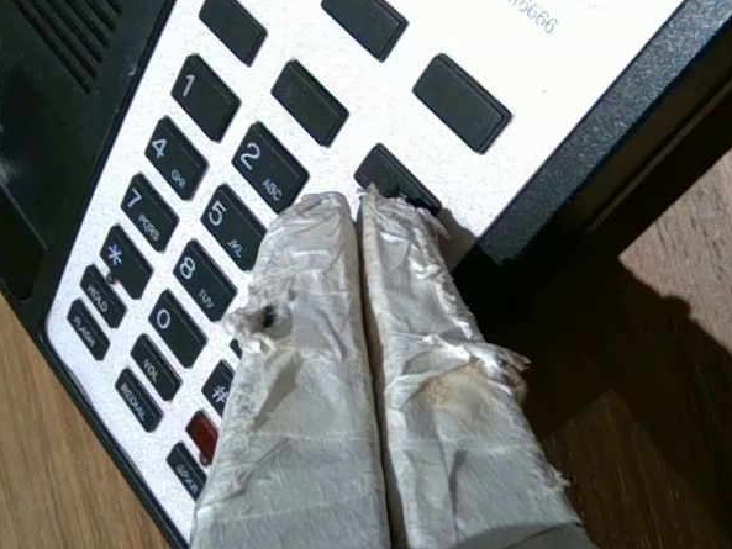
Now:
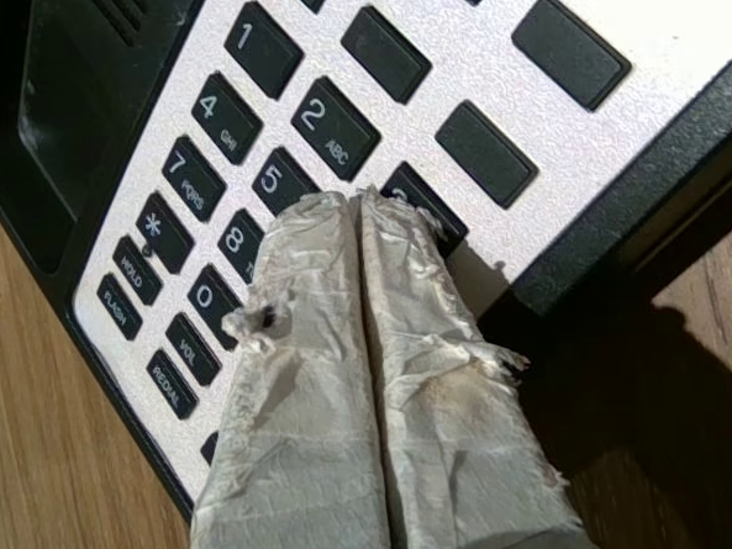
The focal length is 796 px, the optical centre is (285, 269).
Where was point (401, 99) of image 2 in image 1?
[324, 142]
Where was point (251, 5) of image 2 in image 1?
[193, 58]
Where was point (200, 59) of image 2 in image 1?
[150, 105]
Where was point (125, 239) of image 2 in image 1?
[90, 268]
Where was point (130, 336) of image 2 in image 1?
[98, 356]
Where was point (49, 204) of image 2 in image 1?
[21, 234]
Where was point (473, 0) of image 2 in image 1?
[380, 58]
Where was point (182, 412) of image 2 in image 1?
[148, 425]
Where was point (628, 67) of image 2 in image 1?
[508, 116]
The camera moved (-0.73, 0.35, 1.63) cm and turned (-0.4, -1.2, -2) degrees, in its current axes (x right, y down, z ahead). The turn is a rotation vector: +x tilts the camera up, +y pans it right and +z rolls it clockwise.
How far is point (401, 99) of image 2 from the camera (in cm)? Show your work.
Same point in image 1: (324, 142)
Lens distortion: small
Without the rotation = (324, 142) rotated by (0.4, 1.2, 2) degrees = (345, 138)
Parallax in x = 345 − 401 = -56 px
Pixels from centre = 345 − 285 = 60 px
Depth = (focal length × move right − pixels from centre × move ahead) / parallax = (796 × (-0.73) − 60 × 1.63) / (-56) = (-581.08 − 97.8) / (-56) = -678.88 / (-56) = 12.1 cm
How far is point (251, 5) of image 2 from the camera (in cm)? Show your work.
Same point in image 1: (193, 58)
Lens distortion: small
Without the rotation = (193, 58) rotated by (0.4, 1.2, 2) degrees = (217, 50)
Parallax in y = 50 − 5 = 45 px
Pixels from centre = 50 − 269 = -219 px
Depth = (focal length × move down − pixels from centre × move ahead) / parallax = (796 × 0.35 − (-219) × 1.63) / 45 = (278.6 − (-356.97)) / 45 = 635.57 / 45 = 14.1 cm
